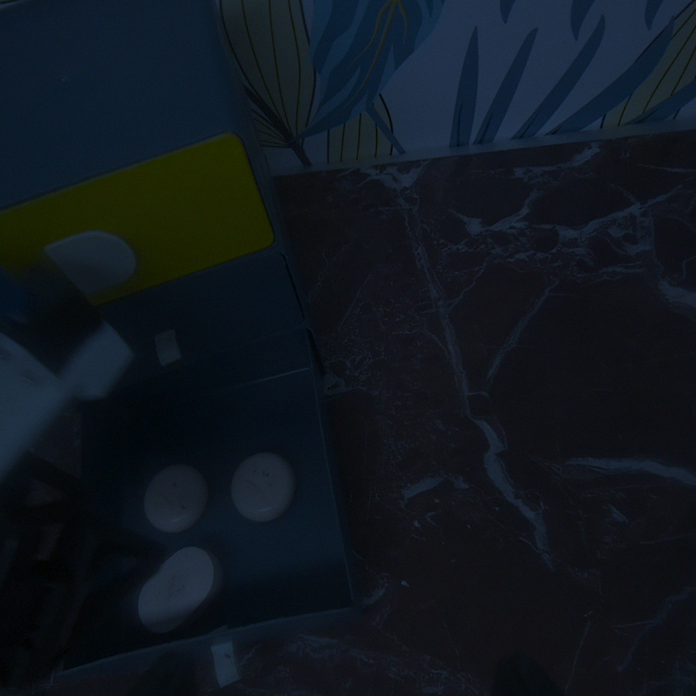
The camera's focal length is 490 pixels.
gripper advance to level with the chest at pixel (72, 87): 25.7 centimeters
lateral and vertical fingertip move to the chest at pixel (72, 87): left: 15.4 centimeters, up: 11.2 centimeters
